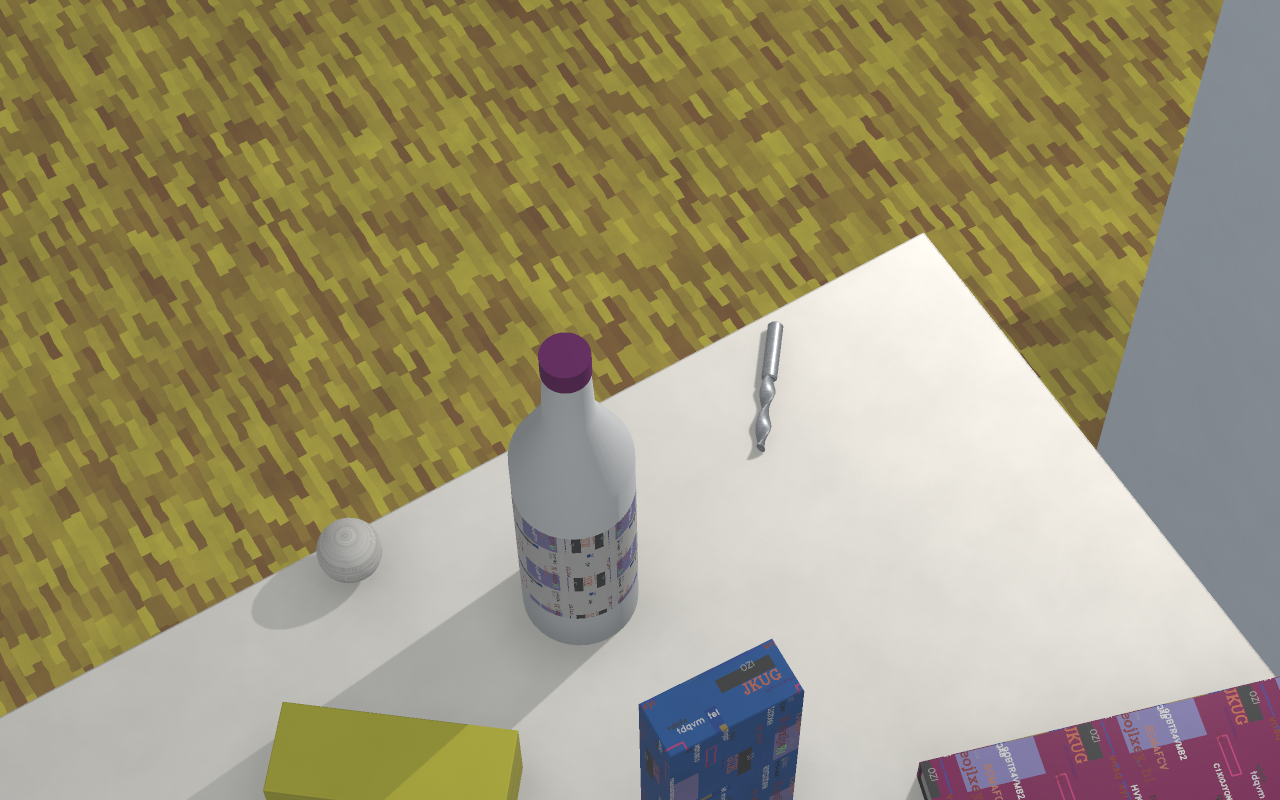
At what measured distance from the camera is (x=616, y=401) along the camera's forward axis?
1824mm

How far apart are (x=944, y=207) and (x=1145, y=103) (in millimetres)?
261

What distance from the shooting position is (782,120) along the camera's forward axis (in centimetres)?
288.1

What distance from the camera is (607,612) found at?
1701 millimetres

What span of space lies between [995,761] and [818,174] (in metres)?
1.27

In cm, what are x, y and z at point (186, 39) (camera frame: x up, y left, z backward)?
(39.7, 49.9, -294.4)

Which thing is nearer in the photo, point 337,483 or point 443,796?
point 443,796

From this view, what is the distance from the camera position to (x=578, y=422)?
152.8 centimetres

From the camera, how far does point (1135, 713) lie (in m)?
1.68

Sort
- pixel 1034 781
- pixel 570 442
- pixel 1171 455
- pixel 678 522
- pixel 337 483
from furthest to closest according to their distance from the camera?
pixel 337 483 → pixel 1171 455 → pixel 678 522 → pixel 1034 781 → pixel 570 442

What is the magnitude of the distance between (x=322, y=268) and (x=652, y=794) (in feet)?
4.25

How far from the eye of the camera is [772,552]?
176.5 cm

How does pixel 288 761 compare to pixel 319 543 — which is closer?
pixel 288 761

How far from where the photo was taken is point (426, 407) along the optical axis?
2706 millimetres

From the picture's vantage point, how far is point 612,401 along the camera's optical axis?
5.983ft

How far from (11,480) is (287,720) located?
1.11 m

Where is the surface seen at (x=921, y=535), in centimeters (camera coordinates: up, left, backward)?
(-9.0, -18.6, -177.0)
